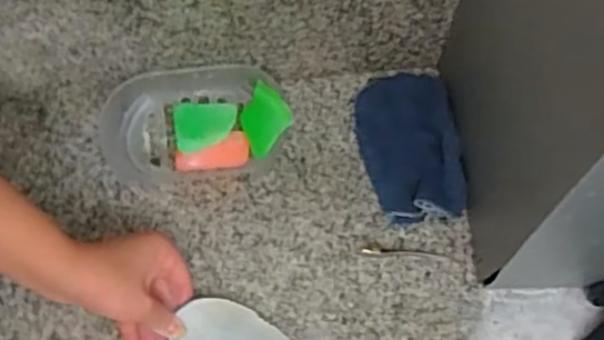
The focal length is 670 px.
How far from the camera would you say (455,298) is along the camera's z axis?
0.558 metres

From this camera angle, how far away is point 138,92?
1.945ft

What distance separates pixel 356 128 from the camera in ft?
2.033

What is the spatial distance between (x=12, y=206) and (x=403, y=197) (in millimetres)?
318

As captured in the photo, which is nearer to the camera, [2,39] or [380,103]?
[2,39]

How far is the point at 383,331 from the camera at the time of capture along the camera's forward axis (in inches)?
21.53

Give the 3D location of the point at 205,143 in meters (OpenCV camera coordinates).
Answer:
(-0.081, -0.022, 0.571)

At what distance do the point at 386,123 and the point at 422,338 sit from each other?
0.194 meters

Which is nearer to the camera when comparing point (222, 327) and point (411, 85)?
point (222, 327)

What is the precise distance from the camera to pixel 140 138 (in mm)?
590

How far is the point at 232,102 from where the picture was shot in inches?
23.54

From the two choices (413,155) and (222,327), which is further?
(413,155)

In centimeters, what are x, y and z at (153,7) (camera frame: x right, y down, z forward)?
(-11.5, -12.6, 52.7)

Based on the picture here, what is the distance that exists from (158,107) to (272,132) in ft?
0.353

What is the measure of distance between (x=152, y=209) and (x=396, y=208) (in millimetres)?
215

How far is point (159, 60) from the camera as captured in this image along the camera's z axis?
59.4 centimetres

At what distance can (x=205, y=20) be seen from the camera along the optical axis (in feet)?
1.802

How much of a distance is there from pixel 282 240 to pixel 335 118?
5.04 inches

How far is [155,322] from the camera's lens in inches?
19.85

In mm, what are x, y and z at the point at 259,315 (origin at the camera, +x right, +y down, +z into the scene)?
(-35, 119, 550)

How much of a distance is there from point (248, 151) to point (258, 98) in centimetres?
4.6
